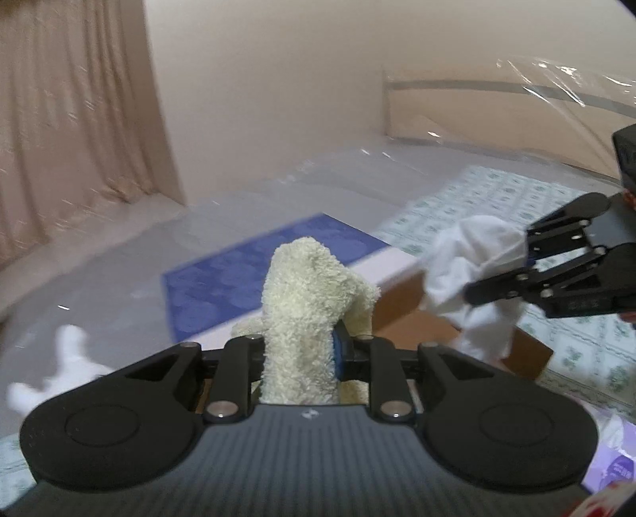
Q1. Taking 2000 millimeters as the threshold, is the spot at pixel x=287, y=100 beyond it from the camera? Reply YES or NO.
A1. NO

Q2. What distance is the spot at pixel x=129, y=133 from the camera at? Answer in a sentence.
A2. As far as I can tell, the spot at pixel x=129, y=133 is 1308 millimeters from the camera.

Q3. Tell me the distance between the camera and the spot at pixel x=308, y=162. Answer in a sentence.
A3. The picture puts the spot at pixel x=308, y=162 at a depth of 1266 millimeters.

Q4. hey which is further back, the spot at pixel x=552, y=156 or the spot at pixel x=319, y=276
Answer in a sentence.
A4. Between the spot at pixel x=552, y=156 and the spot at pixel x=319, y=276, the one lying at greater depth is the spot at pixel x=552, y=156.

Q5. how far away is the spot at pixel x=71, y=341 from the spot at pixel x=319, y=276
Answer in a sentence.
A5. The segment joining the spot at pixel x=319, y=276 and the spot at pixel x=71, y=341 has a length of 267 millimeters.

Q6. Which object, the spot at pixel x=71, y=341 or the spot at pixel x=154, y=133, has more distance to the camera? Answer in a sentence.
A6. Of the two, the spot at pixel x=71, y=341 and the spot at pixel x=154, y=133, the farther is the spot at pixel x=154, y=133.

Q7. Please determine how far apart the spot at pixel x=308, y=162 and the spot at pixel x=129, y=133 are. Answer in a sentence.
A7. The distance of the spot at pixel x=308, y=162 from the spot at pixel x=129, y=133 is about 1008 millimeters.

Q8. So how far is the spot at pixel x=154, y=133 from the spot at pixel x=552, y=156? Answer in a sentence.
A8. A string stretched from the spot at pixel x=154, y=133 to the spot at pixel x=552, y=156 would measure 1728 millimeters.

